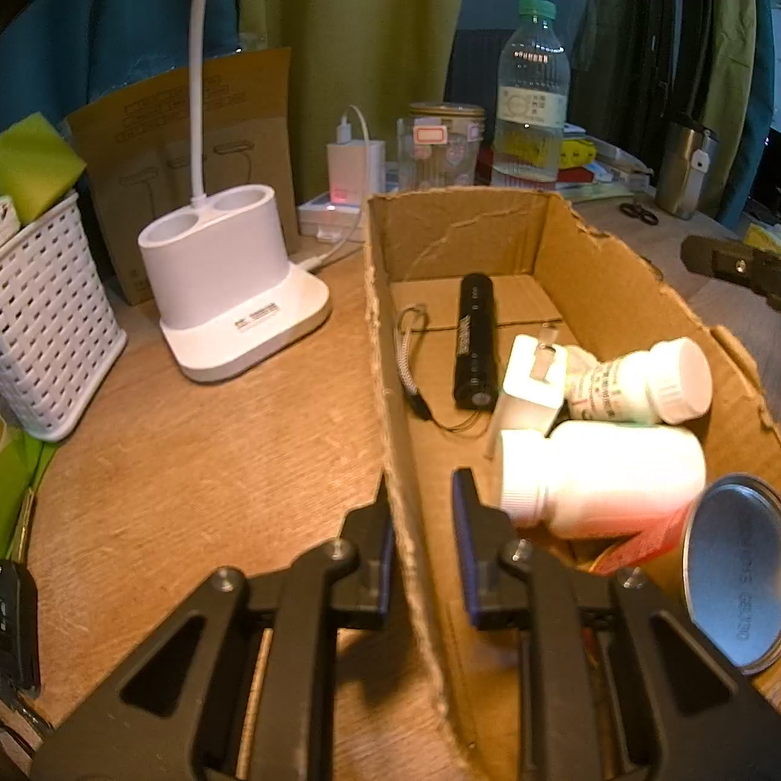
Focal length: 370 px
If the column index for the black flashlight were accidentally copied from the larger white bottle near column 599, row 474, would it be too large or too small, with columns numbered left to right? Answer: Too large.
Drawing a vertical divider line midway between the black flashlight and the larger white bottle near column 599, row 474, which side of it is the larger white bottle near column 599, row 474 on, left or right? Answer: Right.
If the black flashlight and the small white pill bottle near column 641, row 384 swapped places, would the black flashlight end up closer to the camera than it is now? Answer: Yes.
